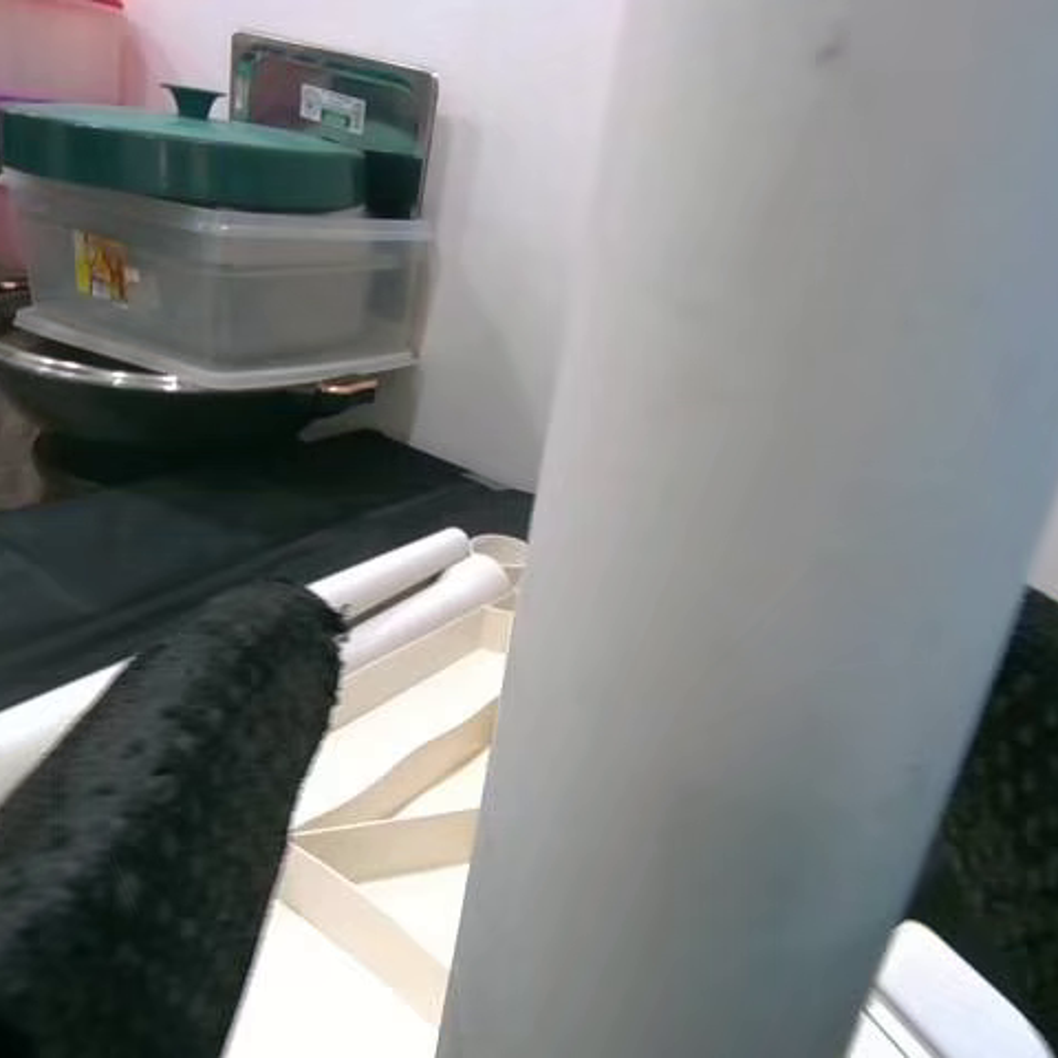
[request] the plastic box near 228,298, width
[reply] 5.2 inches
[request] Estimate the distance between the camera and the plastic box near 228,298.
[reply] 27.3 inches
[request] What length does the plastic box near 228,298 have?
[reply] 13.0 inches
